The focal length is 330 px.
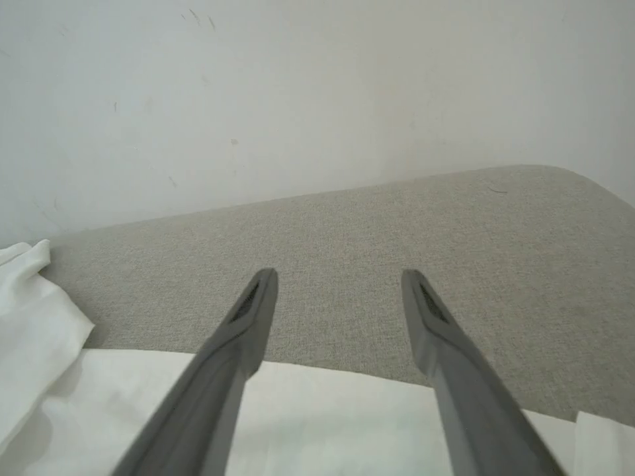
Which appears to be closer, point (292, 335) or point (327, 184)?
point (292, 335)

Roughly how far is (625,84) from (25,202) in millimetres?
963

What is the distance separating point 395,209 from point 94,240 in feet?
1.154

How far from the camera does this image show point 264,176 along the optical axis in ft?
1.730

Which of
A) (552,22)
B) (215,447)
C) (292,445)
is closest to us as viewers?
(215,447)

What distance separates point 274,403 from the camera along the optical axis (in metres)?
0.172

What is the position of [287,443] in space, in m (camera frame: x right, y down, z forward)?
(-0.014, 0.098, 0.155)

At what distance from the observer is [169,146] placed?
50.7 centimetres

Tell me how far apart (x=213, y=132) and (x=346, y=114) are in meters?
0.196

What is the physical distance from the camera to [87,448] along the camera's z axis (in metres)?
0.178

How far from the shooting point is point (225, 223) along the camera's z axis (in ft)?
1.224

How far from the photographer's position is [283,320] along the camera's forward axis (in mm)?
227

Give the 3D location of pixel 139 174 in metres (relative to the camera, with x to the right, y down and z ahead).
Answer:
(-0.284, -0.102, 0.540)

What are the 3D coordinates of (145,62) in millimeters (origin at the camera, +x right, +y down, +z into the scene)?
(-226, -230, 437)

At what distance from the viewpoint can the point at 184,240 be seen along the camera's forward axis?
35.0cm

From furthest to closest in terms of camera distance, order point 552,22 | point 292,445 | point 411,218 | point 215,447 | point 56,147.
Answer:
1. point 56,147
2. point 552,22
3. point 411,218
4. point 292,445
5. point 215,447

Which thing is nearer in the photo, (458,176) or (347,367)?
(347,367)

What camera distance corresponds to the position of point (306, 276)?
0.260 meters

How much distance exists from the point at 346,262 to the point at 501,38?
0.362m

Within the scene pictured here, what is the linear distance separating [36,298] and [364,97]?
16.44 inches

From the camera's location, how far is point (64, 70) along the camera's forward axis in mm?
449

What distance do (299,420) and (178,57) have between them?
1.491 ft

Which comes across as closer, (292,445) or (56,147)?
(292,445)
